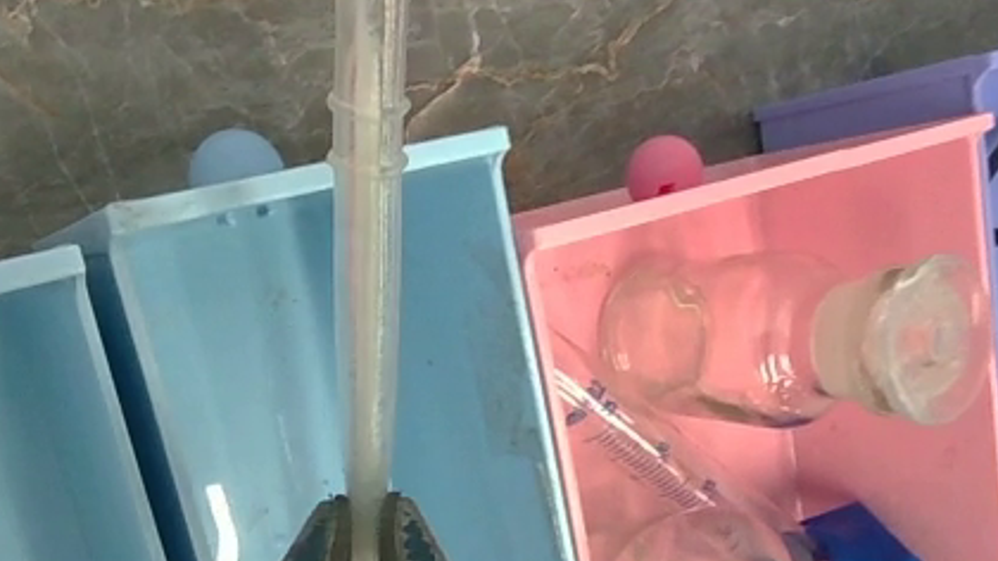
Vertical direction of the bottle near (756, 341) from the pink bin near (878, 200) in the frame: down
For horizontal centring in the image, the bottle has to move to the left.
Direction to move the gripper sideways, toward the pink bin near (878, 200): right.
